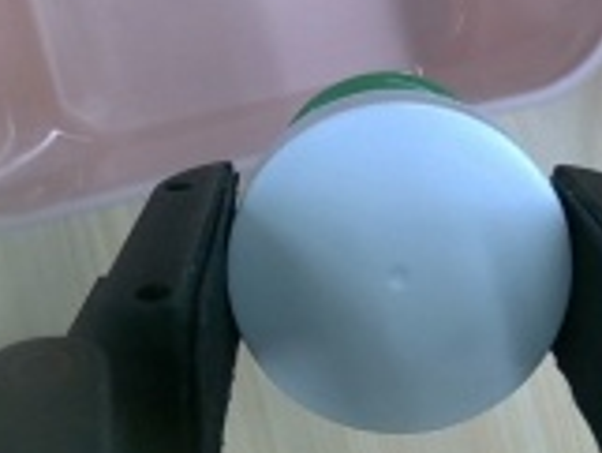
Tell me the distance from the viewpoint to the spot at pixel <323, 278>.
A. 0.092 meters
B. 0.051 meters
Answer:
A. 0.092 meters
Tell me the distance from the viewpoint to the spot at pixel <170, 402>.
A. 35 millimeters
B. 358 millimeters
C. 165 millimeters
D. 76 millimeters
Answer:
D. 76 millimeters
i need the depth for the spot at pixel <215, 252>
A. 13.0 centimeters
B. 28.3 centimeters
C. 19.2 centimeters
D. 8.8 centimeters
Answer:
D. 8.8 centimeters
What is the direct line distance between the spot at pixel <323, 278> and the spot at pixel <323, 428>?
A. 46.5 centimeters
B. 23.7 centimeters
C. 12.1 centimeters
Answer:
B. 23.7 centimeters
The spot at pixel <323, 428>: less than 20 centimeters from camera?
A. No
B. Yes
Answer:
A. No
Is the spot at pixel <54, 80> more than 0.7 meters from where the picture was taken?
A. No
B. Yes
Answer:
A. No
